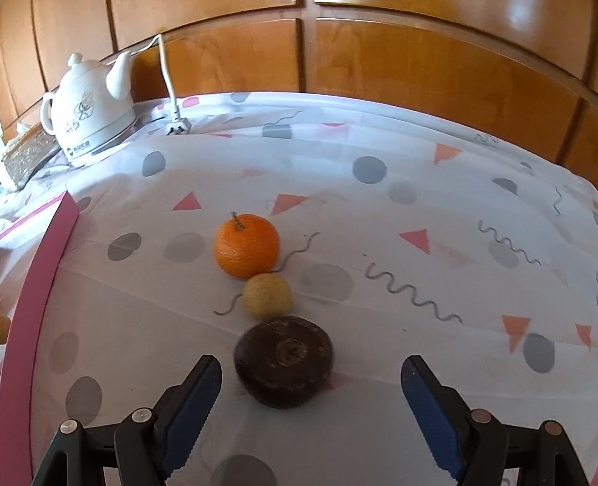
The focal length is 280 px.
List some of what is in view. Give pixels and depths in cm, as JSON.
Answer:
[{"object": "counter", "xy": [407, 282], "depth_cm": 16.6}, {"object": "yellow fruit", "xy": [267, 295], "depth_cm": 13.8}, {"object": "tangerine", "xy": [246, 245], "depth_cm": 15.0}, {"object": "dark round fruit", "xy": [284, 361], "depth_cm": 11.0}]

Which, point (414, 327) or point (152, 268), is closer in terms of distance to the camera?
point (414, 327)

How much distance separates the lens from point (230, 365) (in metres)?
0.13

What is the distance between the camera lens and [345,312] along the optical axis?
0.498ft

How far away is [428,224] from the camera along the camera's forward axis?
0.668ft

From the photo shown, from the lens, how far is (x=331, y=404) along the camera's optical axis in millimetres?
114

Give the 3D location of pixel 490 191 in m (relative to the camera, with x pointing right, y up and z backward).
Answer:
(0.177, 0.055, -0.216)

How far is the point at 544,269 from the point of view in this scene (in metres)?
0.17

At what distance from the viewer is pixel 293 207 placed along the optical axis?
0.711ft

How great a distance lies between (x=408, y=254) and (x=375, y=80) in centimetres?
26.2

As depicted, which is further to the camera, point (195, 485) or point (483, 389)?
point (483, 389)

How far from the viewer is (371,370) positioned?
0.13 m

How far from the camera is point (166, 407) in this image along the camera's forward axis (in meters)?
0.07

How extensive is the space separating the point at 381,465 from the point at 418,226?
167 mm

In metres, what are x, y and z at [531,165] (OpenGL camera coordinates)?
(0.303, 0.116, -0.267)

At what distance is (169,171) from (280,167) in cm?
11.6

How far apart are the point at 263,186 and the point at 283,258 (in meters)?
0.08

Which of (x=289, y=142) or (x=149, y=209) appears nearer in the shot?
(x=149, y=209)
